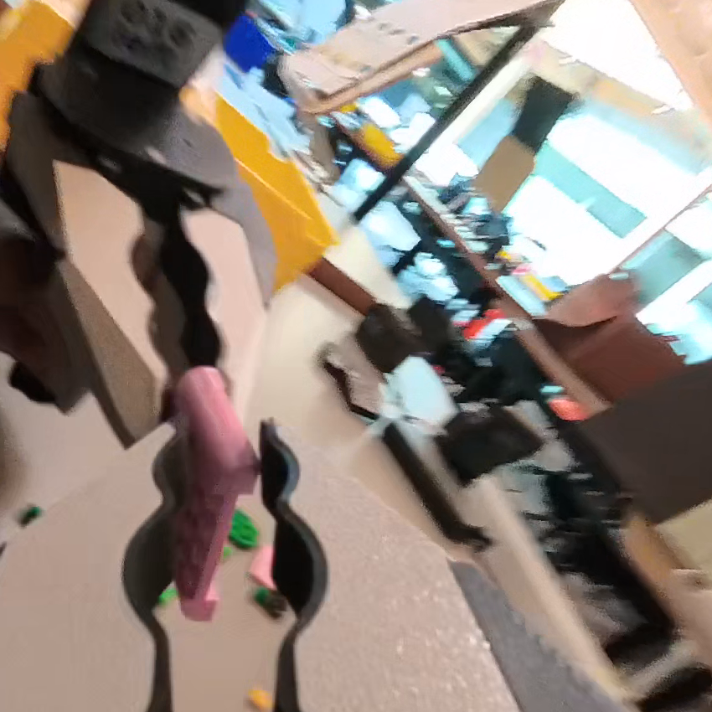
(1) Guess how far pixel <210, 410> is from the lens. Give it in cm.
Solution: Close to 15.5cm.
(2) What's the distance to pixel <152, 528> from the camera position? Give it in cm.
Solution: Roughly 9.3cm from the viewpoint.
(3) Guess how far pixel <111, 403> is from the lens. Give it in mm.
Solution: Pixel <111, 403> sits about 165mm away.
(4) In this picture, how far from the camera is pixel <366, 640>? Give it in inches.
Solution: About 3.1in.
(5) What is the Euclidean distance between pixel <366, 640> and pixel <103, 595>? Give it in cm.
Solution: Somewhere around 3.4cm.
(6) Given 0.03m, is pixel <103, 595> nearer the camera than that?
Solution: no
